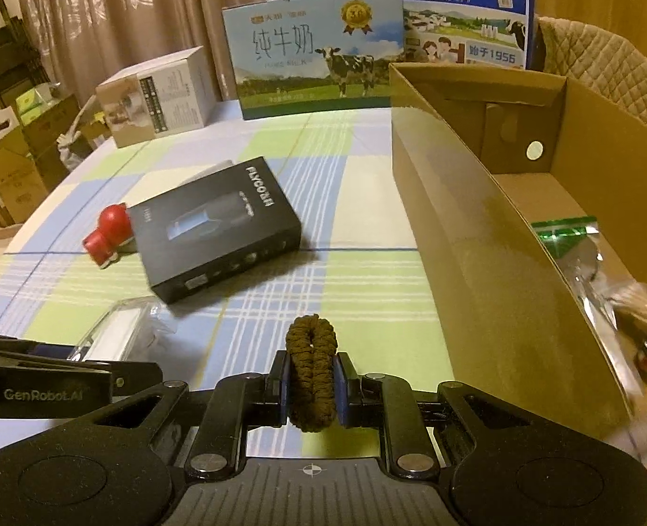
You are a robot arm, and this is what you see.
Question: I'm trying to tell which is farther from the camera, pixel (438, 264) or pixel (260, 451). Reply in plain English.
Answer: pixel (438, 264)

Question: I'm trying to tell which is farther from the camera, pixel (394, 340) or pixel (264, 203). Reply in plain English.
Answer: pixel (264, 203)

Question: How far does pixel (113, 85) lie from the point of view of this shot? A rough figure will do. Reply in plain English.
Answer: Depth: 47 cm.

